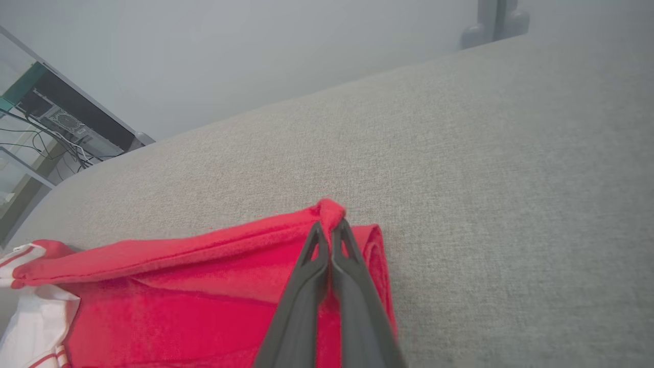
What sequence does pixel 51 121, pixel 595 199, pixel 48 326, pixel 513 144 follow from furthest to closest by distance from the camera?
pixel 51 121 > pixel 48 326 > pixel 513 144 > pixel 595 199

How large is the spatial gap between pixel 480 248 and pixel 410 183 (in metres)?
0.060

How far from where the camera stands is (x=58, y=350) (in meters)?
0.210

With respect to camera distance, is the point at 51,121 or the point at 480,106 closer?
the point at 480,106

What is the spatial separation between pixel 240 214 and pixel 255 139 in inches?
4.13

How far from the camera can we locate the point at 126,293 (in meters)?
0.212

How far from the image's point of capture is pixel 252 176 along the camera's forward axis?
0.830 ft

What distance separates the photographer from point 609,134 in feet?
0.464

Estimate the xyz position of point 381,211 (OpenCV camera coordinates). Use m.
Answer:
(0.037, 0.005, 0.170)

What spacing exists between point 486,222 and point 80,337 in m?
0.334

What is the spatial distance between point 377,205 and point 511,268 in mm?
82

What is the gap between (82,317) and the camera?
0.732 ft

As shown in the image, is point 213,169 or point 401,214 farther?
point 213,169

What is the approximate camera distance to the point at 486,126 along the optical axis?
0.177 m

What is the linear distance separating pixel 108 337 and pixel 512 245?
0.299m

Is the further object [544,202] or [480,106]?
[480,106]

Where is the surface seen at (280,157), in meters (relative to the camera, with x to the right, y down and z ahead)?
(-0.046, -0.047, 0.251)

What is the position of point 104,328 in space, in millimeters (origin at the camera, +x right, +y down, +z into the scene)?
(-187, 105, 206)

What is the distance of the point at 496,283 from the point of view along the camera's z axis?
0.407 feet

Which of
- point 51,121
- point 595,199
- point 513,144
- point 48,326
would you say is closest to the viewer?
point 595,199

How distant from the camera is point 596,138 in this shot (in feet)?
0.470

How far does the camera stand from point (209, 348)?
0.159 metres

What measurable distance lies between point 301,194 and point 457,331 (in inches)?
5.55
